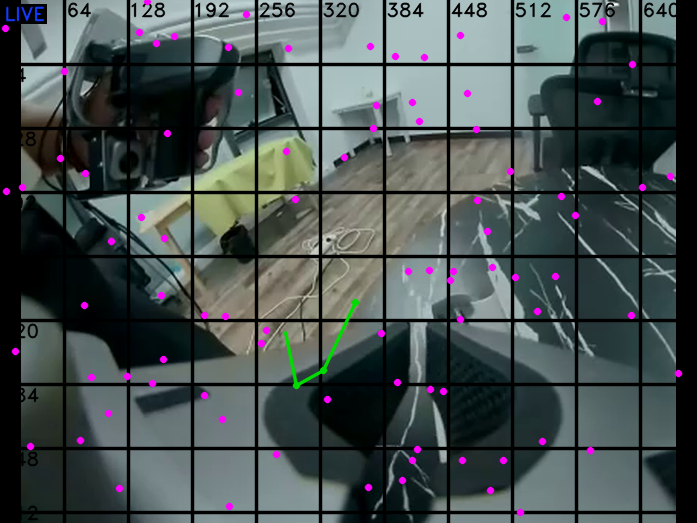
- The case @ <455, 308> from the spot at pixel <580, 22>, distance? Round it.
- About 9 feet, straight-line.
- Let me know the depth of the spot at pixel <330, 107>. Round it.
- 9 feet.
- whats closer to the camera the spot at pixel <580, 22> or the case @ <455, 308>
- Pretty sure it's the case @ <455, 308>.
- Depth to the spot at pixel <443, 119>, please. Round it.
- Maybe 8 feet.
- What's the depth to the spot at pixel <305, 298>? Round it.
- Its depth is about 5 feet.
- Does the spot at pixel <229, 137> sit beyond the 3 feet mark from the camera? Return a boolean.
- True
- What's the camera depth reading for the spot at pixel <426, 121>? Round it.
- Roughly 8 feet.
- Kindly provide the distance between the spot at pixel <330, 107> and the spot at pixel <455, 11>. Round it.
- I get 7 feet.
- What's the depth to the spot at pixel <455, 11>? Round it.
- 4 feet, roughly.
